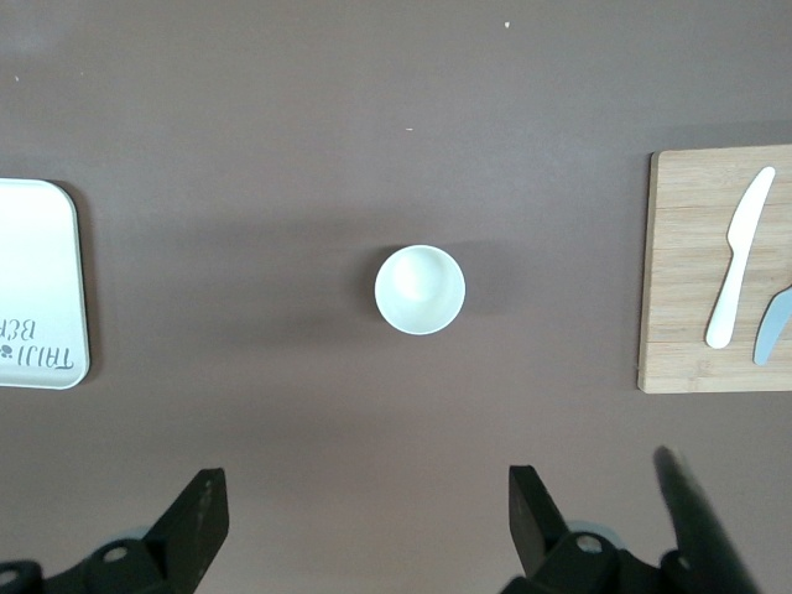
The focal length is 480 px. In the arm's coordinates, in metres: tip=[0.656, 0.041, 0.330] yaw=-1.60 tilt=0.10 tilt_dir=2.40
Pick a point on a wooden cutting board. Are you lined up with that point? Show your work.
Wooden cutting board: pixel (718, 274)
Where the gripper would land: (405, 299)
Gap right in the image ≈ 0.301 m
Gap up in the image ≈ 0.022 m
Image right, in the arm's axes = (cos(yaw), sin(yaw)) = (cos(-1.60), sin(-1.60)) = (-0.029, -1.000)
Image up, in the arm's axes = (-sin(yaw), cos(yaw)) = (1.000, -0.029)
Move = gap right × image right + gap up × image up = 0.301 × (-0.029, -1.000) + 0.022 × (1.000, -0.029) = (0.013, -0.302) m
New position = tip + move = (0.656, 0.041) + (0.013, -0.302) = (0.669, -0.261) m
Length of the move = √(0.013² + (-0.302)²) = 0.302 m
Lined up (within 0.02 m)? 0.302 ≥ 0.02, so no
